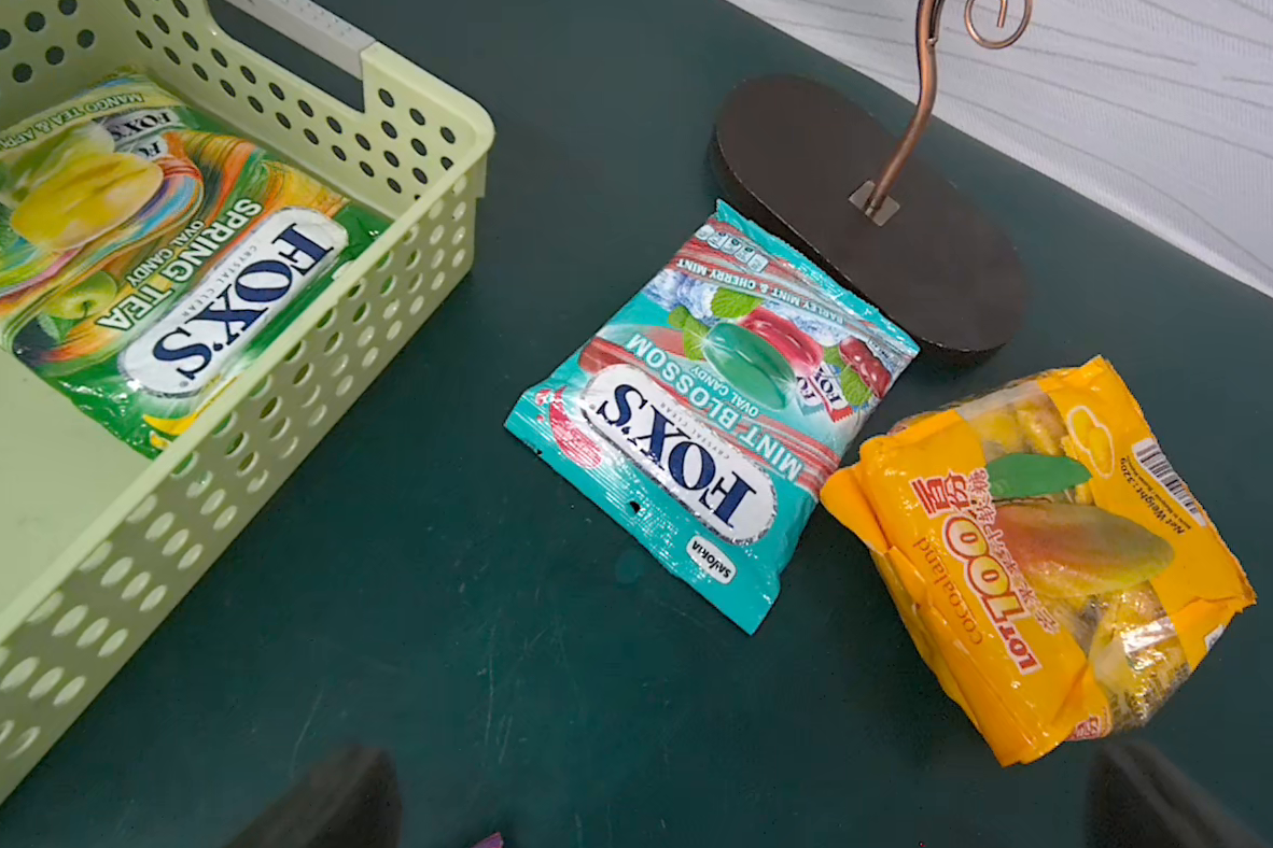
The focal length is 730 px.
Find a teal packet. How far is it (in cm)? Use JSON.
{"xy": [703, 412], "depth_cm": 34.3}
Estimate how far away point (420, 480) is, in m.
0.309
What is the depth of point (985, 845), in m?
0.305
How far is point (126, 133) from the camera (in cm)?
31.8
